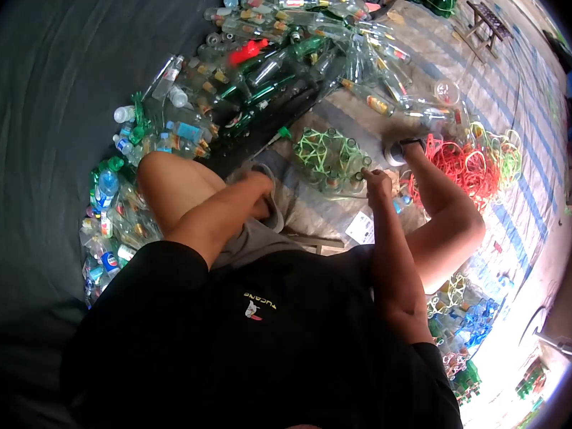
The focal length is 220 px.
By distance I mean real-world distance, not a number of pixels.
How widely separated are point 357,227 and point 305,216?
20.5cm

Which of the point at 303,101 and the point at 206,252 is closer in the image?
the point at 206,252

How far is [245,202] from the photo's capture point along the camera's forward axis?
1.493ft

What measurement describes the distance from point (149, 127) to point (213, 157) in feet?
1.06

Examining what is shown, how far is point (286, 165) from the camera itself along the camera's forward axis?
853mm

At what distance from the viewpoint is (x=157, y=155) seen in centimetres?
38.8

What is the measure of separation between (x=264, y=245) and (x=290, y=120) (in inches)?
23.25

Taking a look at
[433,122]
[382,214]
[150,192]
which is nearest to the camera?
[150,192]

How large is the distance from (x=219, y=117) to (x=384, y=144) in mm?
734

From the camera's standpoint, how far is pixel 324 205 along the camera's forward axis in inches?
32.73

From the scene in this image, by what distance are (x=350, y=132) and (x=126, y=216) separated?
3.648 feet

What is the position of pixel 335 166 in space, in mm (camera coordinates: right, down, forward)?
(163, -156, 697)

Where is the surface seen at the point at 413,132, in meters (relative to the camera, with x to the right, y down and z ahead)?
(0.552, -0.343, 0.779)

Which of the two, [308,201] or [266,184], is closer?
[266,184]

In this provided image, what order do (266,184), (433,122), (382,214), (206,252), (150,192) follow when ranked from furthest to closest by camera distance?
(433,122), (266,184), (382,214), (150,192), (206,252)

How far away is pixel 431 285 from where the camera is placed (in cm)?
39.5

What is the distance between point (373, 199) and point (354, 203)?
0.31 m

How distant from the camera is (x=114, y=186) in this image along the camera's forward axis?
0.73 m

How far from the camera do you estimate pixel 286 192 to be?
2.797ft

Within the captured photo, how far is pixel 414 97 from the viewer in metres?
0.70

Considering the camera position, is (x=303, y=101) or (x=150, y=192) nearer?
(x=150, y=192)

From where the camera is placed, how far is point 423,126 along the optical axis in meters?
0.77

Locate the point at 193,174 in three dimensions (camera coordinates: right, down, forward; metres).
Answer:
(-0.197, -0.084, 0.435)
